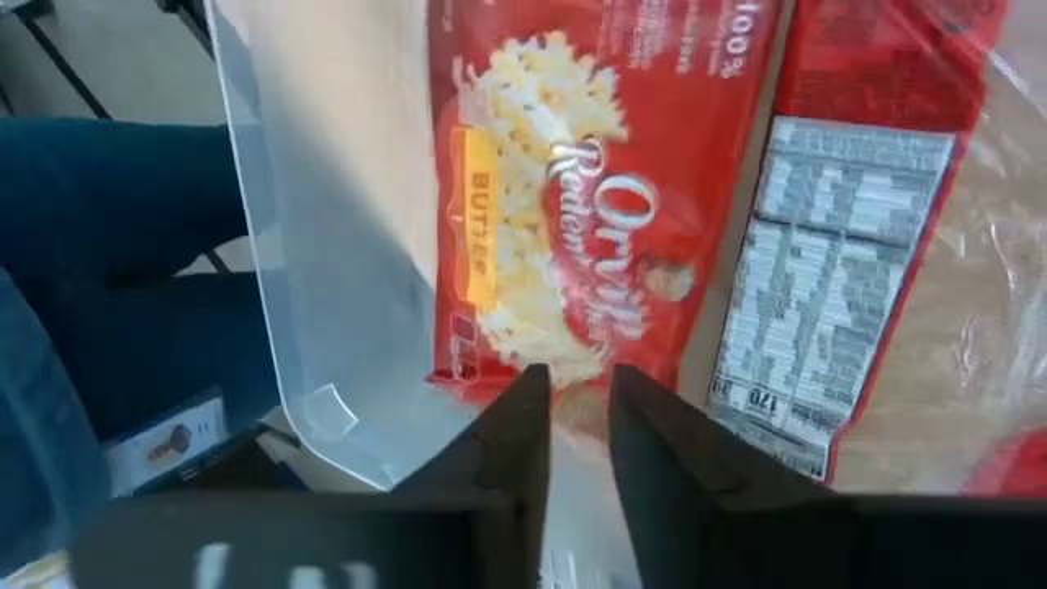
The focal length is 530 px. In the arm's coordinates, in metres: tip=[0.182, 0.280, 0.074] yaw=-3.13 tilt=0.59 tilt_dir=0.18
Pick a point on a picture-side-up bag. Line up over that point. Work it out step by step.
Picture-side-up bag: at (571, 229)
Where the gripper would land: (673, 290)
Offset right in the picture ≈ -0.033 m
Offset up in the picture ≈ 0.012 m
Picture right, in the arm's axes = (cos(yaw), sin(yaw)) = (cos(-3.13), sin(-3.13)) = (-1.000, -0.012)
Picture up, in the arm's axes = (-sin(yaw), cos(yaw)) = (0.012, -1.000)
Move = offset right × picture right + offset up × picture up = -0.033 × (-1.000, -0.012) + 0.012 × (0.012, -1.000) = (0.033, -0.012) m
Target = tip + move = (0.182, 0.280) + (0.033, -0.012) = (0.215, 0.268) m
Distance to move = √(0.033² + (-0.012)²) = 0.035 m
Lined up before the move (within 0.02 m)? 0.035 ≥ 0.02, so no
